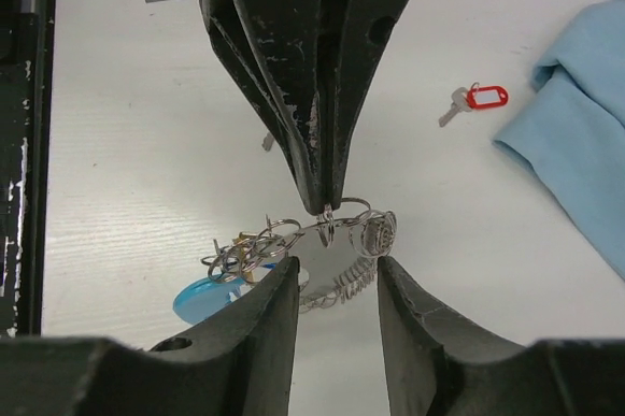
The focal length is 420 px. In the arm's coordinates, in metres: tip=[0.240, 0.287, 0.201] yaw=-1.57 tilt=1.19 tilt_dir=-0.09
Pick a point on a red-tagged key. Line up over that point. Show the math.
Red-tagged key: at (486, 97)
Spot straight below the gripper: (288, 307)
Error right in the picture: about 0.189 m
Error up in the picture: about 0.209 m
Picture right, in the arm's axes = (cos(yaw), sin(yaw)) = (cos(-1.57), sin(-1.57)) = (0.001, -1.000)
Picture up, in the arm's axes = (-sin(yaw), cos(yaw)) = (1.000, 0.001)
Move = error right * picture right + error up * picture up = 0.189 * (0.001, -1.000) + 0.209 * (1.000, 0.001) = (0.209, -0.189) m
New position = tip + move = (0.240, 0.287) + (0.209, -0.189) = (0.449, 0.098) m
Distance to move = sqrt(0.209^2 + (-0.189)^2) = 0.282 m
Lined up already (within 0.02 m)? 0.282 >= 0.02, so no
